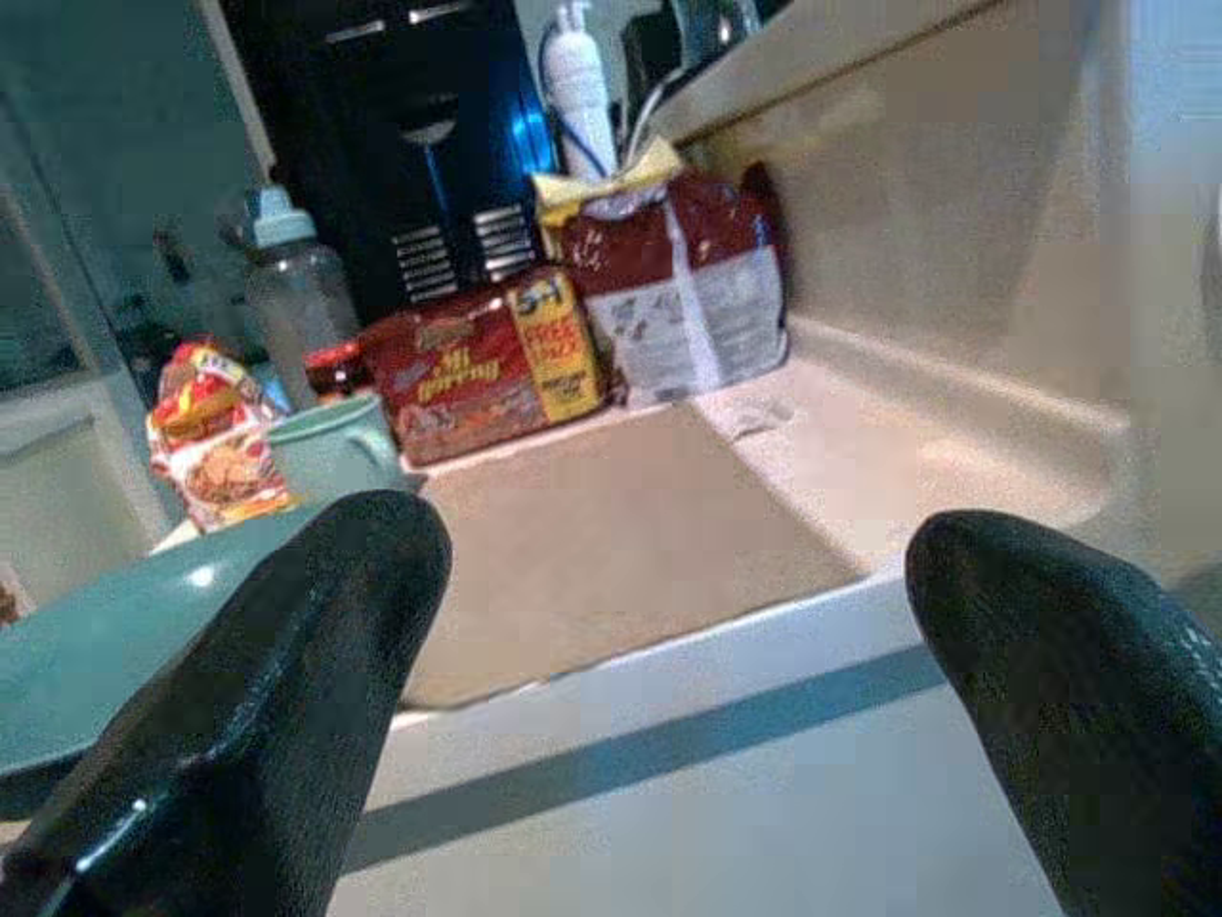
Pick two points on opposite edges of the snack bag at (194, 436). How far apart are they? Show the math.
True span ~ 8.8 cm
Edges: (150, 443), (267, 427)
Apparent span = sqrt((267 - 150)**2 + (443 - 427)**2) = 118 px
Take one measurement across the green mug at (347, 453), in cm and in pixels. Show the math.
True span ~ 7.5 cm
Edges: (282, 471), (392, 441)
Apparent span = sqrt((392 - 282)**2 + (471 - 441)**2) = 114 px
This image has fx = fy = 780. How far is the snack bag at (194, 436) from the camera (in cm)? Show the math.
Distance = focal length * true span / apparent span = 780 * 8.8 / 118 = 58.2 cm
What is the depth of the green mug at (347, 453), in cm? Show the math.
Distance = focal length * true span / apparent span = 780 * 7.5 / 114 = 51.3 cm
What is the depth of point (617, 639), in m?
0.315
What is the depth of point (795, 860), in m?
0.364
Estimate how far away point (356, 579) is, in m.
0.076
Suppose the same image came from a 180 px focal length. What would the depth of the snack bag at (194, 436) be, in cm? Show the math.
Distance = focal length * true span / apparent span = 180 * 8.8 / 118 = 13.4 cm
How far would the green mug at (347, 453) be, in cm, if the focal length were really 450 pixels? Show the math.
Distance = focal length * true span / apparent span = 450 * 7.5 / 114 = 29.6 cm
